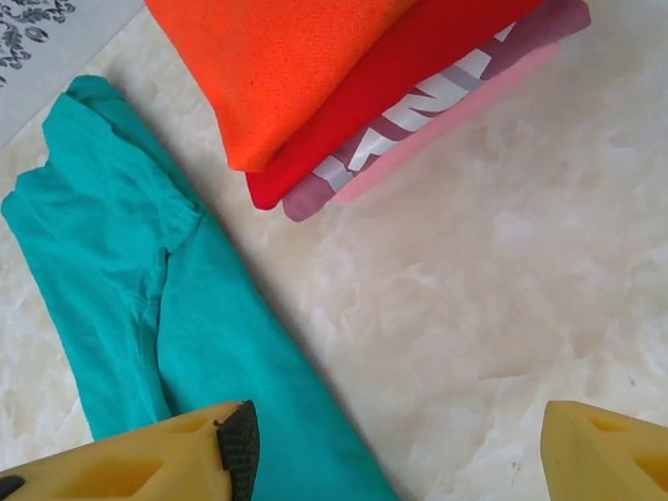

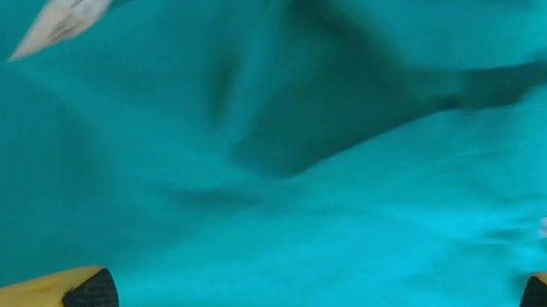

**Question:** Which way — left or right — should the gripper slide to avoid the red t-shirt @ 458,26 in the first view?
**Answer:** left

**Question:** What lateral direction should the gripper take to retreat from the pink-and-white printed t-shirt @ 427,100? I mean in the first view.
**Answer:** left

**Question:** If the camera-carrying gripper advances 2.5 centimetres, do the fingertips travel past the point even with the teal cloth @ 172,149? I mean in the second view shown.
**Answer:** No.

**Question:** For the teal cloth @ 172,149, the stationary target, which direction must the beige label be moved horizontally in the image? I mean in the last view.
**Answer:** right

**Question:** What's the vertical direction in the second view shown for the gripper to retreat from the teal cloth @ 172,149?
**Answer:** down

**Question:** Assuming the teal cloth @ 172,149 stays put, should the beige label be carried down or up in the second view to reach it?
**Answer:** down

